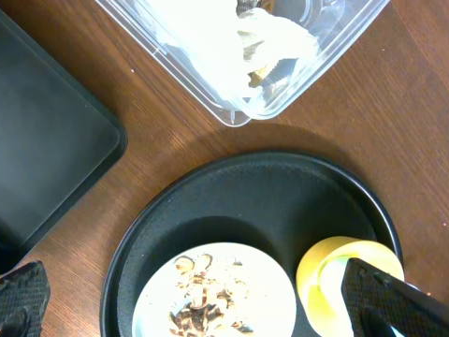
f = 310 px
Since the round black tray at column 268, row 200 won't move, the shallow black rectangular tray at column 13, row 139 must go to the right in the image to meet it.
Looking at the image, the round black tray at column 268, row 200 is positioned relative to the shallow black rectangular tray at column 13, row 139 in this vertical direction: down.
